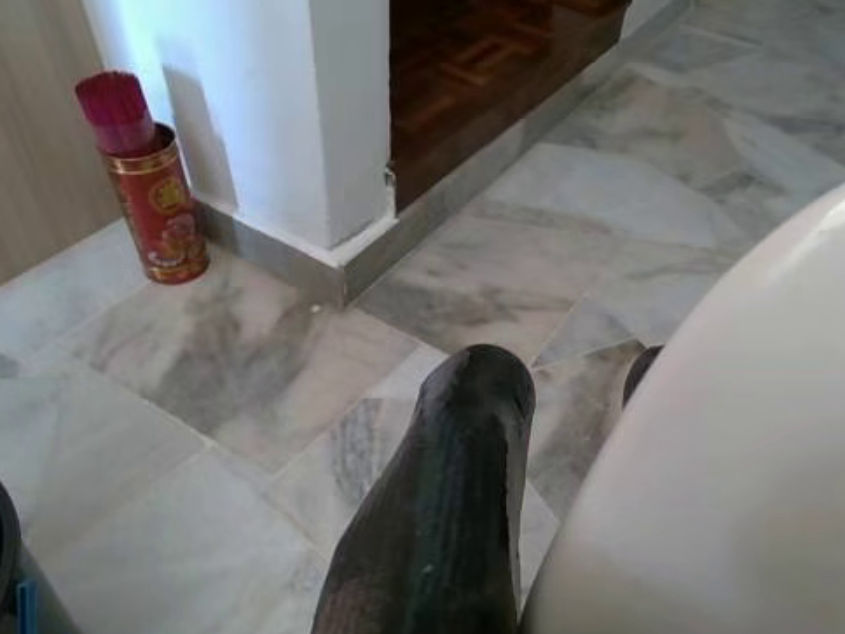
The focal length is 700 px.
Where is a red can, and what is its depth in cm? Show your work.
Pixel: (152, 186)
Edges: (127, 219), (189, 196)
Size in pixels = √((189 − 127)² + (219 − 196)²) = 66 px
True size ≈ 9.4 cm
Depth = focal length × true size / size in pixels = 700 × 9.4 / 66 = 99.7 cm
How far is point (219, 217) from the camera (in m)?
1.132
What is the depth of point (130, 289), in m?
1.098
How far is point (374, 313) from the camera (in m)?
1.119
